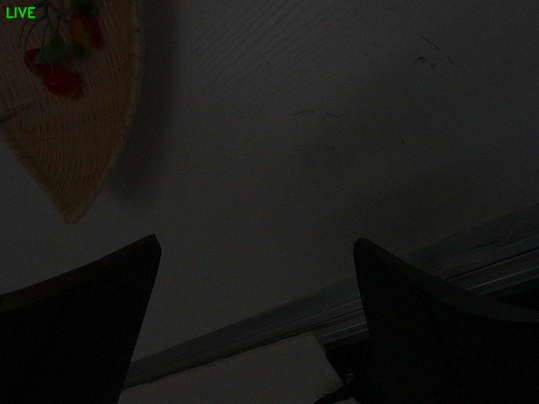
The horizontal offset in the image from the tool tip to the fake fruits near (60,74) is 171 millimeters to the left.
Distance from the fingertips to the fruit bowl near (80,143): 233 millimeters.
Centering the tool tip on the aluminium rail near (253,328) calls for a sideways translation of 11 millimeters to the left.
